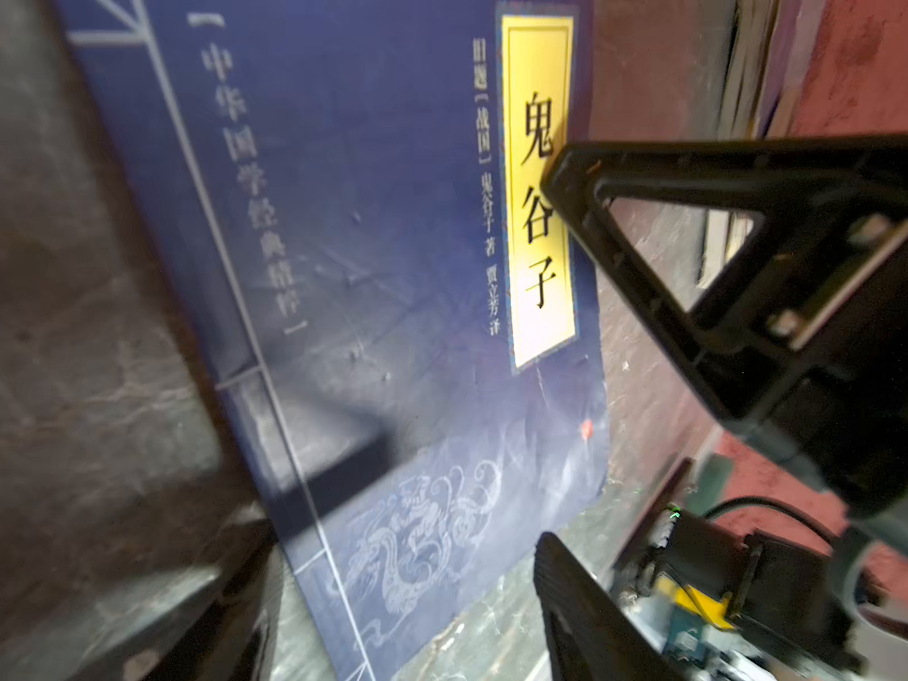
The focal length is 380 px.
**Sideways distance, fingertips to the yellow label located at <536, 38> (centimeters)?**
The off-center distance of the yellow label located at <536, 38> from the gripper centerline is 3.5 centimeters right.

**gripper pushed 3 centimeters where it points... still short of the yellow label located at <536, 38>?**
Yes

**wrist cam: the yellow label located at <536, 38> above or below the jaws' center line, how far
Use centimeters.**
The TCP, moving up or down in the tool frame to center on the yellow label located at <536, 38>, needs to go 10.9 centimeters up.

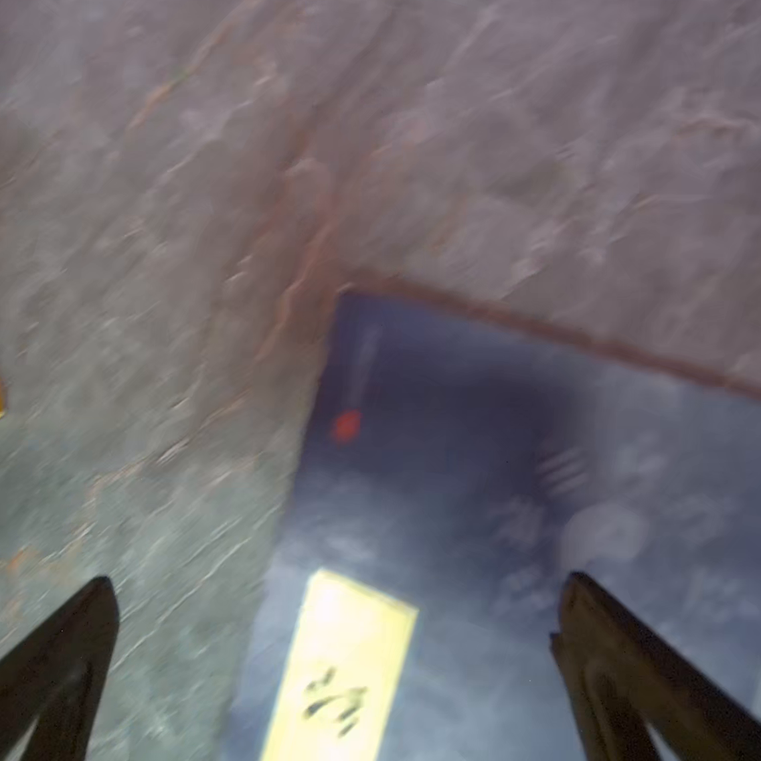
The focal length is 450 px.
**Sideways distance, fingertips to the yellow label located at <354, 628> (centimeters)?**
The off-center distance of the yellow label located at <354, 628> from the gripper centerline is 0.8 centimeters right.

**wrist cam: the yellow label located at <354, 628> above or below the jaws' center line, how far
Use centimeters.**
The TCP, moving up or down in the tool frame to center on the yellow label located at <354, 628>, needs to go 3.7 centimeters down.

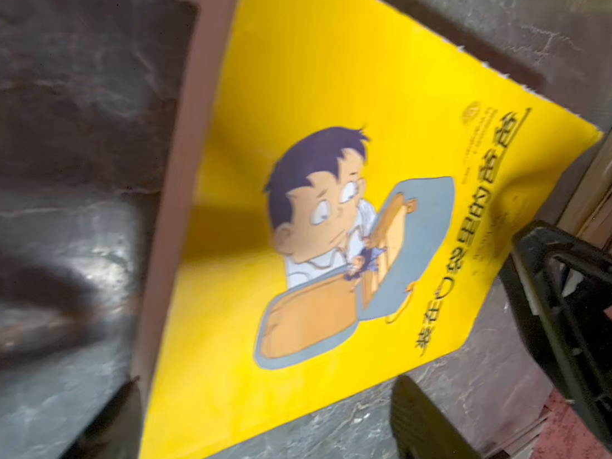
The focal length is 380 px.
**Sideways distance, fingertips to the yellow book located at <366, 163> (centimeters)?**
The off-center distance of the yellow book located at <366, 163> from the gripper centerline is 3.3 centimeters right.

**wrist cam: the yellow book located at <366, 163> above or below the jaws' center line, how far
Use centimeters.**
The TCP, moving up or down in the tool frame to center on the yellow book located at <366, 163>, needs to go 4.0 centimeters up.

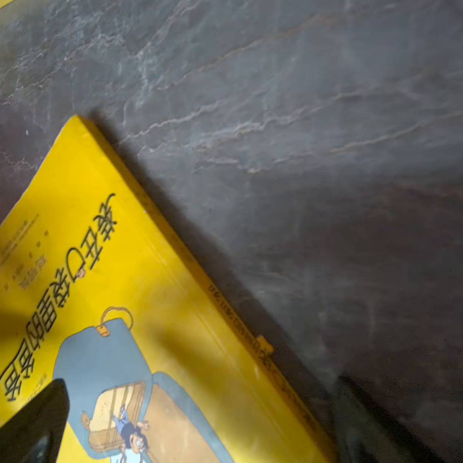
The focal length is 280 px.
**Sideways distance, fingertips to the yellow cartoon book located at <85, 300> (centimeters)?**
The off-center distance of the yellow cartoon book located at <85, 300> from the gripper centerline is 5.2 centimeters left.

